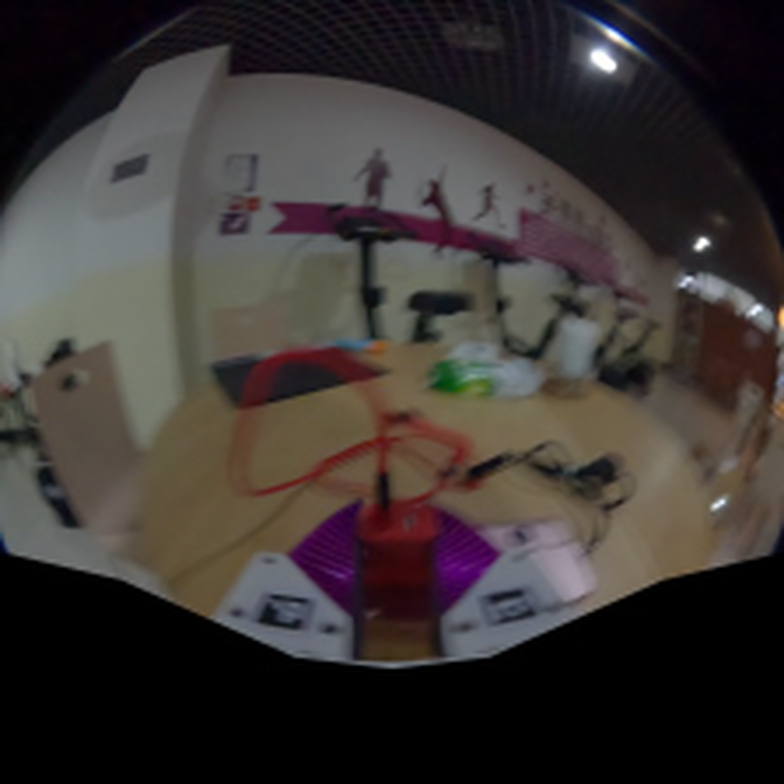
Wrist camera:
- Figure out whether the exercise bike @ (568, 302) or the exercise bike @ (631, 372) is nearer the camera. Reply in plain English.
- Comparing the exercise bike @ (631, 372) and the exercise bike @ (568, 302), the smaller distance from the camera belongs to the exercise bike @ (568, 302).
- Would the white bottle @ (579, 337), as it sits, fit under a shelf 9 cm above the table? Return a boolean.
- False
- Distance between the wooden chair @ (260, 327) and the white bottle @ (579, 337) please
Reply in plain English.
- Measured point to point, the wooden chair @ (260, 327) and the white bottle @ (579, 337) are 122.2 cm apart.
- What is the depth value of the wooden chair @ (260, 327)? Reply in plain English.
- The wooden chair @ (260, 327) lies at roughly 125.9 cm from the camera.
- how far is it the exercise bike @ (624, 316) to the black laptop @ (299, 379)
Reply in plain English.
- Measured in 3D, the distance from the exercise bike @ (624, 316) to the black laptop @ (299, 379) is 312.9 cm.
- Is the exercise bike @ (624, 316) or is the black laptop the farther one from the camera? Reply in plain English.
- In terms of distance to the camera, between the exercise bike @ (624, 316) and the black laptop the larger belongs to the exercise bike.
